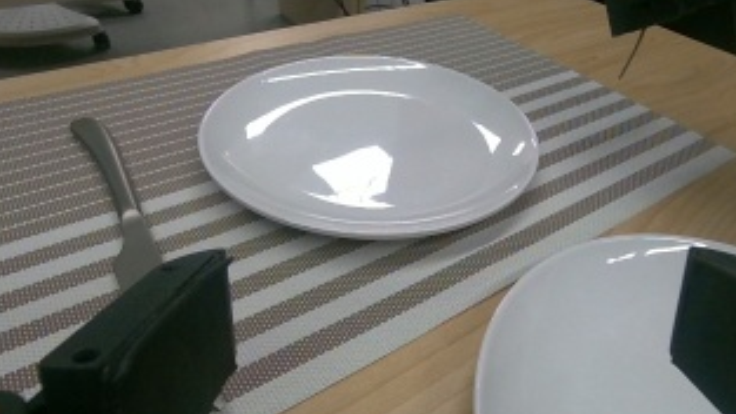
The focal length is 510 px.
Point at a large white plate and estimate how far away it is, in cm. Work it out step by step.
Pixel: (368, 147)
Endpoints: (201, 147), (537, 147)
Apparent size = 537 - 201 = 336 px
Physical size ≈ 19.4 cm
Distance = focal length * physical size / apparent size = 510 * 19.4 / 336 = 29.4 cm
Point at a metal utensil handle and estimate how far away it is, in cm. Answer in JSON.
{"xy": [88, 128], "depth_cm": 30.6}
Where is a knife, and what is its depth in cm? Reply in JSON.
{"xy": [139, 257], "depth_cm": 23.4}
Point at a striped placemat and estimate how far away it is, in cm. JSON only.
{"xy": [339, 299], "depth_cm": 23.1}
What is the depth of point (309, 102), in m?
0.350
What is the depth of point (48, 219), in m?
0.256
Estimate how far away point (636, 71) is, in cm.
44.2
